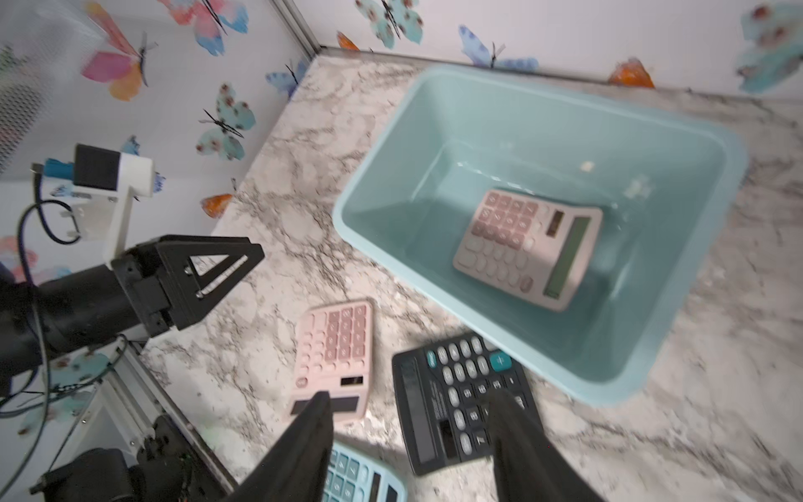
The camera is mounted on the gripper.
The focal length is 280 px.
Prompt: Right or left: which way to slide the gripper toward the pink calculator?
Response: Right

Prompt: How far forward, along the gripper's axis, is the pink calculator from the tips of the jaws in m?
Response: About 0.243m

